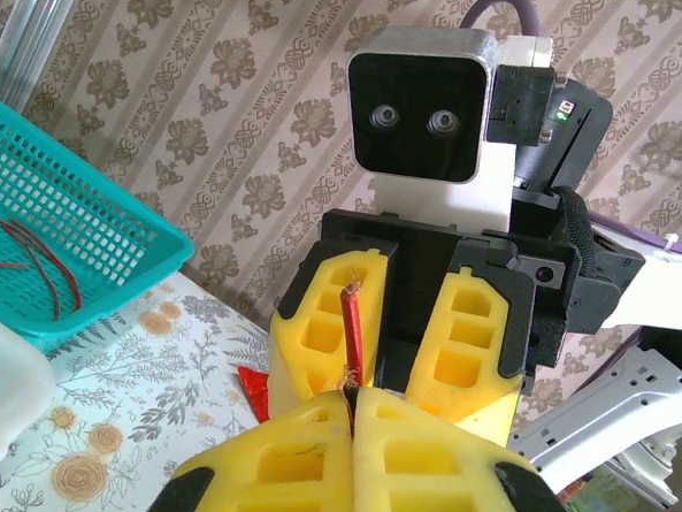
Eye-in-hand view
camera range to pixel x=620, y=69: 59 cm
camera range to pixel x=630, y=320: 30 cm
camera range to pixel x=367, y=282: 14 cm
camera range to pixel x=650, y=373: 39 cm
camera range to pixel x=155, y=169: 69 cm
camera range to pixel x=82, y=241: 53 cm
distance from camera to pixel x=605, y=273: 25 cm
